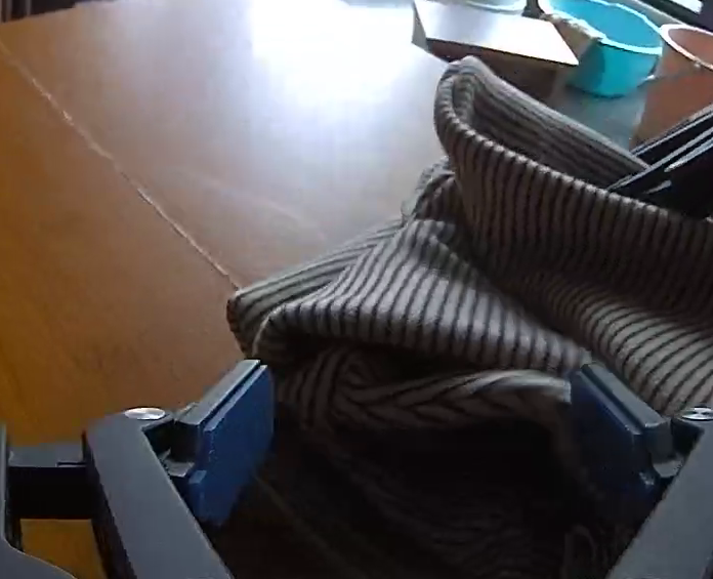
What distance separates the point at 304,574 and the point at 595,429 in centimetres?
13.4

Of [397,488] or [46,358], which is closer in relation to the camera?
[397,488]

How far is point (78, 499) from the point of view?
94mm

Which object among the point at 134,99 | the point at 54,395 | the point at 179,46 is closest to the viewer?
the point at 54,395

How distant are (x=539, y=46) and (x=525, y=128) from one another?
133.8cm

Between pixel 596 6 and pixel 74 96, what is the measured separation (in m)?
1.90

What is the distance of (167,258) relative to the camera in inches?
12.77

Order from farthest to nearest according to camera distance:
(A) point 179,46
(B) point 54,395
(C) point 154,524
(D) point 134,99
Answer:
(A) point 179,46 → (D) point 134,99 → (B) point 54,395 → (C) point 154,524

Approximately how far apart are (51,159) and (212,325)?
0.14 meters

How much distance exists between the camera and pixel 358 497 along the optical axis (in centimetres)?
22.8

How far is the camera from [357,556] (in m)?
0.22

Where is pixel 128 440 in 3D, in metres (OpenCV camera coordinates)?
(-0.029, 0.020, 0.095)

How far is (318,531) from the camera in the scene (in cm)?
22.6

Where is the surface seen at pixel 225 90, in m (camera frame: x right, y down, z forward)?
(-0.079, -0.117, 0.445)

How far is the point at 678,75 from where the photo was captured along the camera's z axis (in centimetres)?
156.0

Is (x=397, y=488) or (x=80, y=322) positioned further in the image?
(x=80, y=322)

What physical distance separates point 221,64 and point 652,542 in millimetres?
448

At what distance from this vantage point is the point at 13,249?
1.007 ft

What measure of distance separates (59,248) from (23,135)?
3.78 inches

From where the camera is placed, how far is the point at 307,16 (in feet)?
1.82

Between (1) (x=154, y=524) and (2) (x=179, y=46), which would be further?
(2) (x=179, y=46)

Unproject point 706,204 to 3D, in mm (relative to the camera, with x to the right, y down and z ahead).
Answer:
(108, -25, 220)

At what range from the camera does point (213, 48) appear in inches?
19.04
